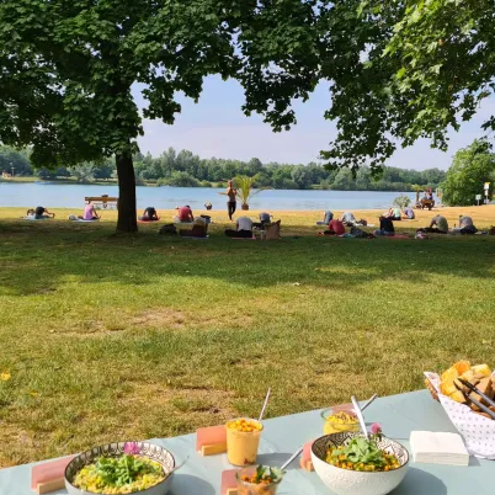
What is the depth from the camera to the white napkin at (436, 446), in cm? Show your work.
Edge pixels: (409, 446), (467, 449)
Real size across the line of sight ~ 22.6 cm
Size in pixels = sqrt((467 - 409)**2 + (449 - 446)**2) = 58 px
Focal length ~ 570 px
Distance from the camera = focal length * real size / size in pixels = 570 * 22.6 / 58 = 222.1 cm
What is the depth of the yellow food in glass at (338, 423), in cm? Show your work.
Edge pixels: (322, 422), (358, 422)
Real size across the line of sight ~ 14.7 cm
Size in pixels = 358 - 322 = 36 px
Distance from the camera = focal length * real size / size in pixels = 570 * 14.7 / 36 = 232.8 cm
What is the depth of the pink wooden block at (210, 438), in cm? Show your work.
Edge pixels: (195, 438), (226, 438)
Real size across the line of sight ~ 11.9 cm
Size in pixels = 226 - 195 = 31 px
Distance from the camera = focal length * real size / size in pixels = 570 * 11.9 / 31 = 218.8 cm
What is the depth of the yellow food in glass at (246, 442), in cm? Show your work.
Edge pixels: (244, 417), (244, 466)
Real size across the line of sight ~ 18.4 cm
Size in pixels = 466 - 417 = 49 px
Distance from the camera = focal length * real size / size in pixels = 570 * 18.4 / 49 = 214.0 cm
